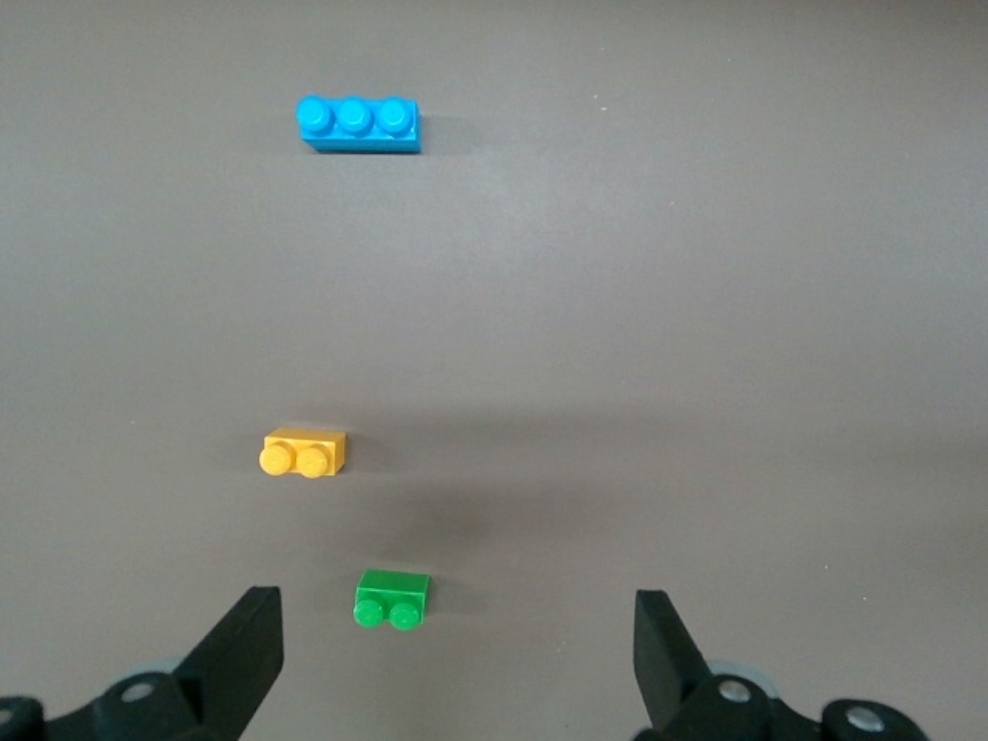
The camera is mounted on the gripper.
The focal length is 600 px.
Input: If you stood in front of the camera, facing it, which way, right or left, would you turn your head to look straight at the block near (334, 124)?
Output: right
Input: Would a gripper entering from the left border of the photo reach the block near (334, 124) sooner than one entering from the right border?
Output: yes
